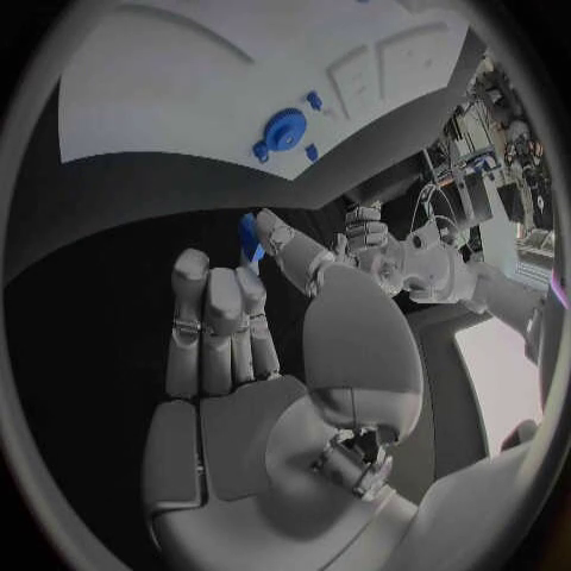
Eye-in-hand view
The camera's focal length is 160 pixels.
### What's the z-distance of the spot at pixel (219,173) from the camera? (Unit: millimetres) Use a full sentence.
From where the picture was taken, the spot at pixel (219,173) is about 222 mm away.

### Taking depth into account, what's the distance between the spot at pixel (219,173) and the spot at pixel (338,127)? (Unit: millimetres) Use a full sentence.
A straight line from the spot at pixel (219,173) to the spot at pixel (338,127) would be 212 mm long.

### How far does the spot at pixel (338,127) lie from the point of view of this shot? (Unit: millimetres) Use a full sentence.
The depth of the spot at pixel (338,127) is 219 mm.

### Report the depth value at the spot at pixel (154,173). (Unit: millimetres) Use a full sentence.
The photo places the spot at pixel (154,173) at a depth of 144 mm.

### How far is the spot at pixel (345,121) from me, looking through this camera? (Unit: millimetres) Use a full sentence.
The camera is separated from the spot at pixel (345,121) by 206 mm.

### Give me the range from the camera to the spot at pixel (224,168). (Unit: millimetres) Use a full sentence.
The spot at pixel (224,168) sits 218 mm from the camera.

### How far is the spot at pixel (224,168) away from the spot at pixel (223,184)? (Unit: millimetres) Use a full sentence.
Between the spot at pixel (224,168) and the spot at pixel (223,184), the distance is 43 mm.

